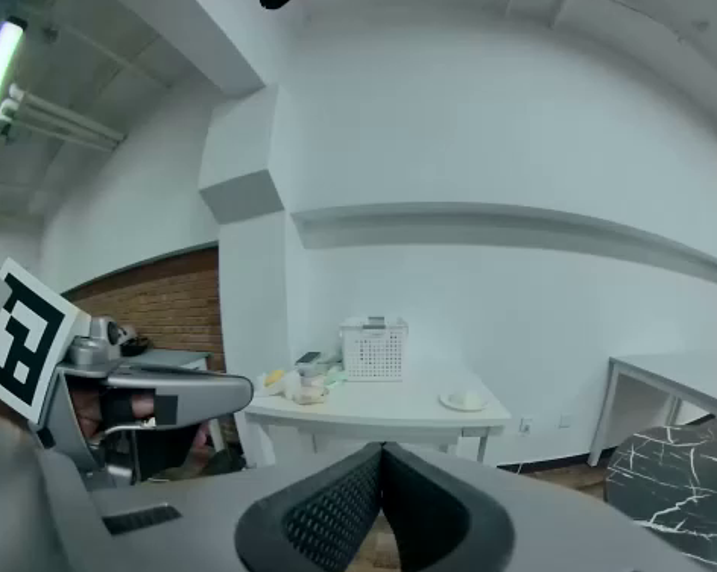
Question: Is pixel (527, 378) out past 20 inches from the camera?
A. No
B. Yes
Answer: B. Yes

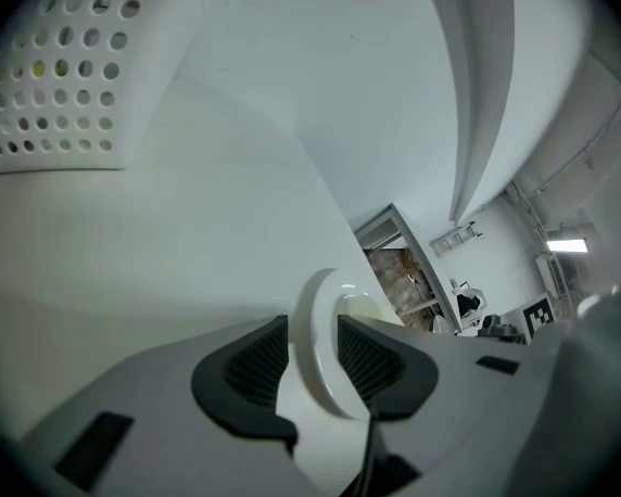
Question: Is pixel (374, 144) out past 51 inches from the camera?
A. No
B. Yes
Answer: A. No

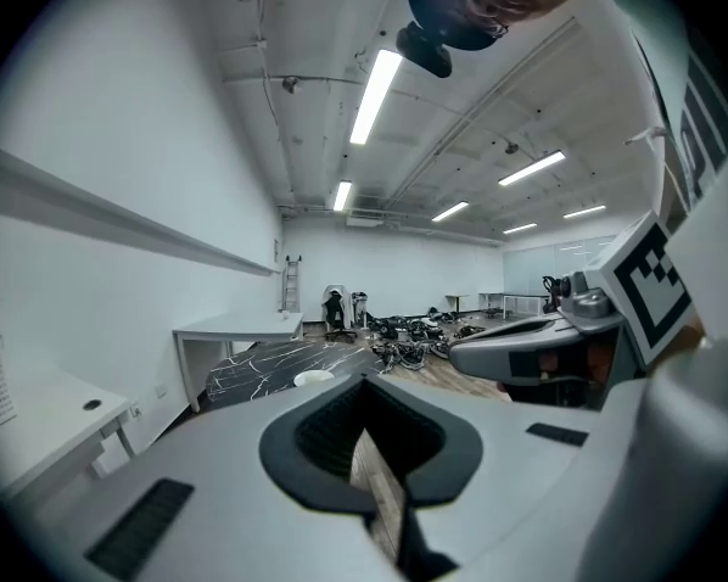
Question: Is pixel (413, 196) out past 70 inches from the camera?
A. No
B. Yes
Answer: B. Yes

